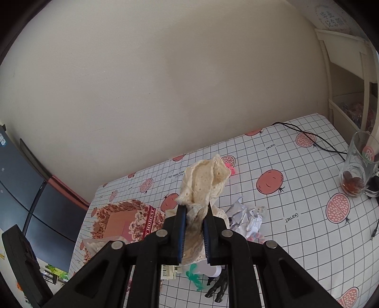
**Question:** Can you tell me whether point (111,208) or point (245,197) is closer to the camera?
A. point (245,197) B. point (111,208)
**Answer:** A. point (245,197)

**Question:** Estimate how far from the lens point (188,184) is.
A. 39.9 centimeters B. 21.1 centimeters C. 11.2 centimeters
**Answer:** C. 11.2 centimeters

**Question:** Say how much deeper point (232,186) sits than point (271,193).
A. 56.3 centimeters B. 28.2 centimeters C. 7.1 centimeters D. 14.1 centimeters
**Answer:** C. 7.1 centimeters

**Question:** Work out how much farther point (142,103) lies from the camera than point (208,281) does.
A. 26.7 centimeters B. 51.3 centimeters C. 7.2 centimeters D. 13.9 centimeters
**Answer:** A. 26.7 centimeters

**Question:** Please determine how far apart point (111,208) and point (232,186) are.
A. 37.4 centimeters B. 54.2 centimeters
**Answer:** A. 37.4 centimeters

